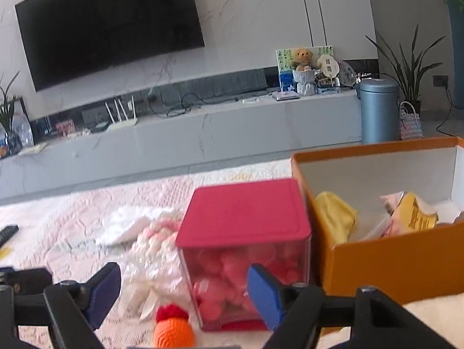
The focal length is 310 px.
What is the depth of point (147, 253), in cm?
37.3
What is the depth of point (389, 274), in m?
0.217
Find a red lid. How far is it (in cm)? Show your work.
Location: (255, 211)
Edge pixels: (183, 219), (305, 208)
Apparent size = √((305 - 183)² + (219 - 208)²) = 122 px
Real size ≈ 11.5 cm
Distance from the camera = focal length · real size / apparent size = 310 · 11.5 / 122 = 29.2 cm
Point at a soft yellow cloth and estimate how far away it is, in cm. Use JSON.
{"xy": [338, 215], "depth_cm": 32.0}
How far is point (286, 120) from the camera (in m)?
1.688
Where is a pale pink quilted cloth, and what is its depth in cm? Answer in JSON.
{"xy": [57, 228], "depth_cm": 59.0}
